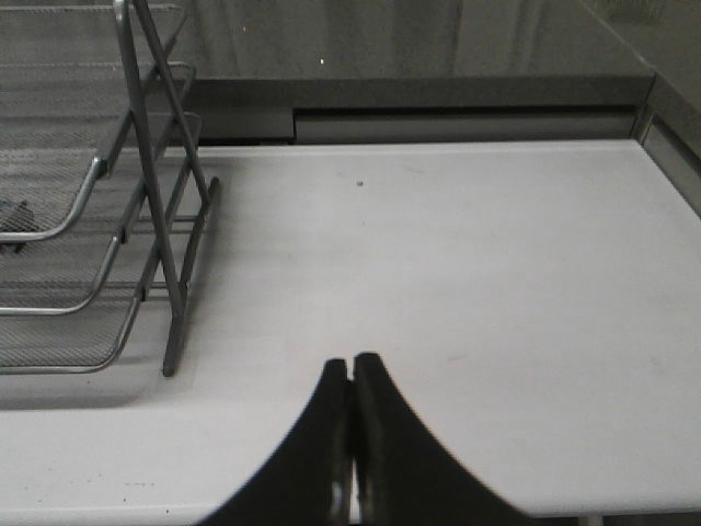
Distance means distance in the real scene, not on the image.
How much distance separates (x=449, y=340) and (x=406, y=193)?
0.225m

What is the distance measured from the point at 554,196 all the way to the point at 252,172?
14.54 inches

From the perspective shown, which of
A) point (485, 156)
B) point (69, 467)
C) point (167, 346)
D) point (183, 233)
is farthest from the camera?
point (485, 156)

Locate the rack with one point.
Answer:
(100,218)

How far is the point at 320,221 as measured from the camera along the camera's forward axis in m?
0.609

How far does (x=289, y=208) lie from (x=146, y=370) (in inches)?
9.81

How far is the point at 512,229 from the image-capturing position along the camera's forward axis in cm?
59.9

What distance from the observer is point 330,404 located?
0.090 metres

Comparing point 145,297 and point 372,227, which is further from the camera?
point 372,227

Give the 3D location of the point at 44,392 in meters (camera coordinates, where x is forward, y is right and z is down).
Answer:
(0.439, -0.244, 0.115)

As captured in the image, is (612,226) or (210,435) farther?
(612,226)

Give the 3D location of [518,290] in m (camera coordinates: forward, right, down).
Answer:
(0.527, 0.167, 0.039)

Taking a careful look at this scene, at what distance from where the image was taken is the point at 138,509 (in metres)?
0.372

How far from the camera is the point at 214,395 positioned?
0.437 metres

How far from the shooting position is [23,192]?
0.371 m

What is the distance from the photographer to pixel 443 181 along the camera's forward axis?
0.668 m

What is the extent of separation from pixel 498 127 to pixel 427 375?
40.0 centimetres

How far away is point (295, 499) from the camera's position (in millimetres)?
65
